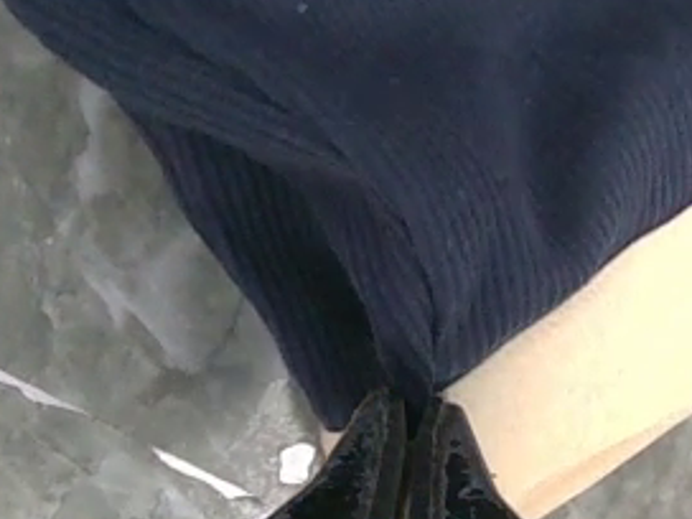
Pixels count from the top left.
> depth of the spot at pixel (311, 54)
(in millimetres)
157
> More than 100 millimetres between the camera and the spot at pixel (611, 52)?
yes
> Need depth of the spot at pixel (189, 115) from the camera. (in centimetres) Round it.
15
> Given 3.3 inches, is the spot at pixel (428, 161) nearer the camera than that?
no
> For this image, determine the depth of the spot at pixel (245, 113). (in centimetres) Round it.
15
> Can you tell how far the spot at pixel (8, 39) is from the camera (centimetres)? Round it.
16
